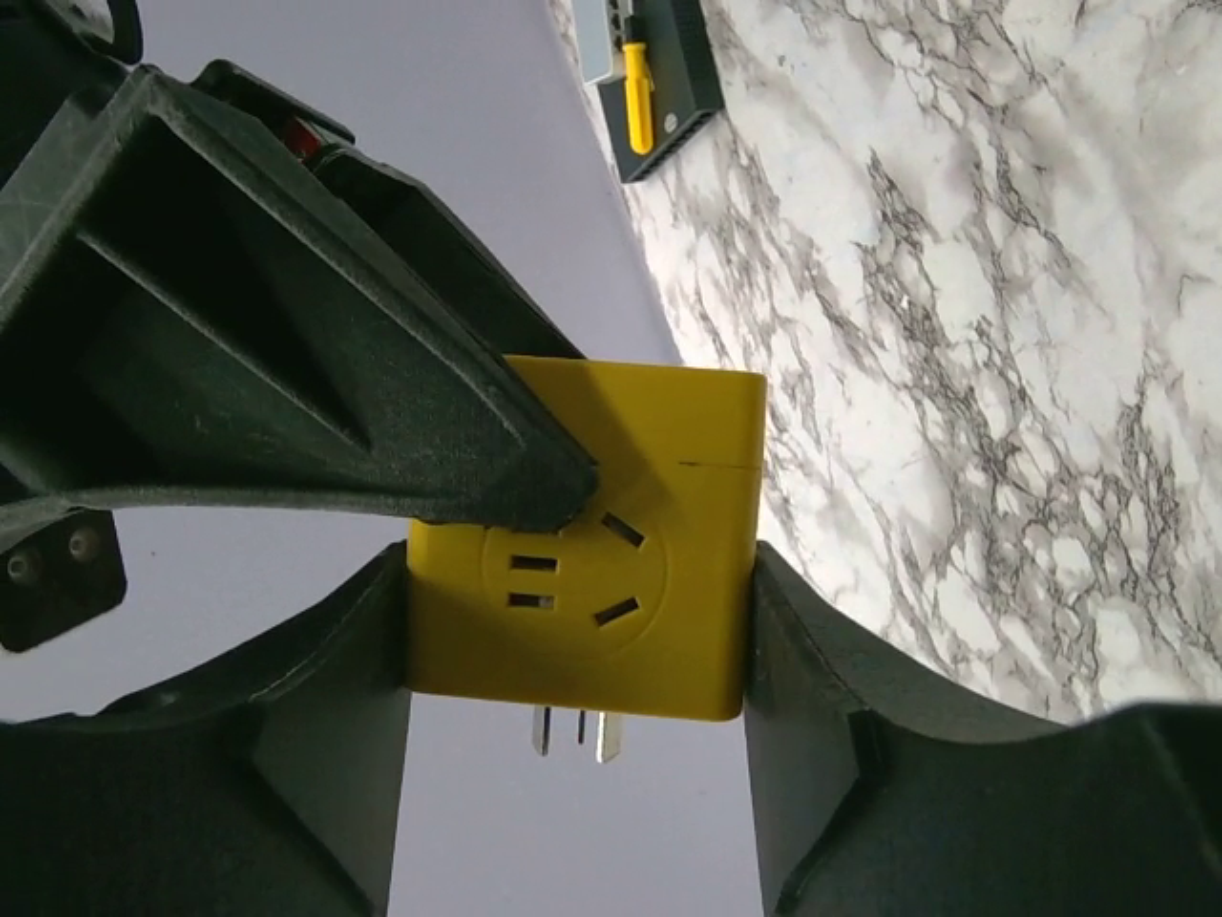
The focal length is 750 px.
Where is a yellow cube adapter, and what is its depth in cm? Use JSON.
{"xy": [613, 612], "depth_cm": 12.4}
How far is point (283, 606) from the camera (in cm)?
60.0
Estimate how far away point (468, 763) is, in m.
0.618
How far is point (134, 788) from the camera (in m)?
0.057
